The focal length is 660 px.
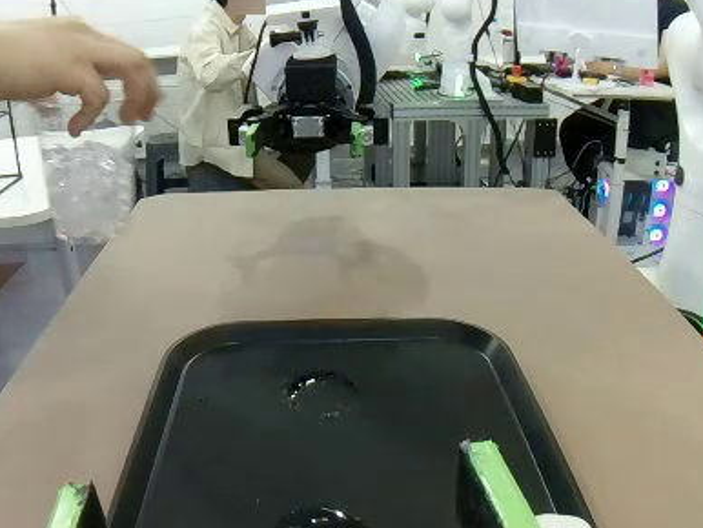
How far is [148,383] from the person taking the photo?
0.476m

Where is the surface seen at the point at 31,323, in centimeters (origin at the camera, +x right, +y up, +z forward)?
(-121.9, -22.7, 231.7)

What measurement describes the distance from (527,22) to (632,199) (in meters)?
0.915

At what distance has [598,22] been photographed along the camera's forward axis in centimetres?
220.9

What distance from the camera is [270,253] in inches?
27.78

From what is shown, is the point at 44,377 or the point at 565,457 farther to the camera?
the point at 44,377

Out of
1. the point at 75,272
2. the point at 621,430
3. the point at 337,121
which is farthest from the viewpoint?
the point at 75,272

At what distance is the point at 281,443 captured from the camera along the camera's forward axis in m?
0.415

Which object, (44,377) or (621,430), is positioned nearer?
(621,430)

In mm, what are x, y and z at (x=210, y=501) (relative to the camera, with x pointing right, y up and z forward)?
(-80, -139, 363)

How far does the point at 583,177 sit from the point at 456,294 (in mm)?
2439

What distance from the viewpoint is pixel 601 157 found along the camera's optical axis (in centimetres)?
269.7

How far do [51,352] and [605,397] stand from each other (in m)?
0.447

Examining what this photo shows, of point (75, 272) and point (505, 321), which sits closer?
point (505, 321)

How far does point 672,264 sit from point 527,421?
0.498 meters

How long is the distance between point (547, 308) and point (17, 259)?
286.1cm

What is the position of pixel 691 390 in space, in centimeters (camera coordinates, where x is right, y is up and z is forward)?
(27.1, -9.7, 47.0)

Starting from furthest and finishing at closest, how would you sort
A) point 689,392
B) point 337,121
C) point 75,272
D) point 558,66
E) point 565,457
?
point 558,66 → point 75,272 → point 337,121 → point 689,392 → point 565,457

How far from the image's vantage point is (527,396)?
440 mm

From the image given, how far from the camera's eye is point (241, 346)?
0.526 meters

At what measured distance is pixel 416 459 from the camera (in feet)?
1.324

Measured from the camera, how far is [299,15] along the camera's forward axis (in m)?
0.631

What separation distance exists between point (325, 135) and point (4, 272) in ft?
8.527
